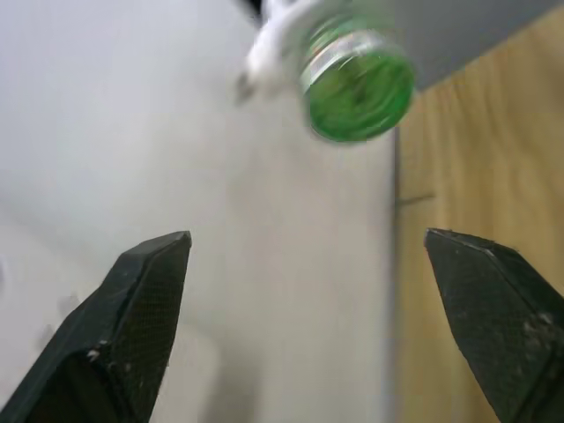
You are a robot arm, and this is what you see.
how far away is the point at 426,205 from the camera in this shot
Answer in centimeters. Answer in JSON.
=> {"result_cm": 38.0}
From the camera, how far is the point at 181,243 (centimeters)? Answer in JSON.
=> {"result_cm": 9.3}
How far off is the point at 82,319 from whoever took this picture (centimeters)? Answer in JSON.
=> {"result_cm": 6.2}
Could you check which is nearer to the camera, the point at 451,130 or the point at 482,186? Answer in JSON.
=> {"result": "point at 482,186"}
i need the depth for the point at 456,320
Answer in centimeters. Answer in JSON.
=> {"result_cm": 8.5}
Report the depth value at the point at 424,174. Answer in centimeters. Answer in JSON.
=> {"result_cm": 41.6}
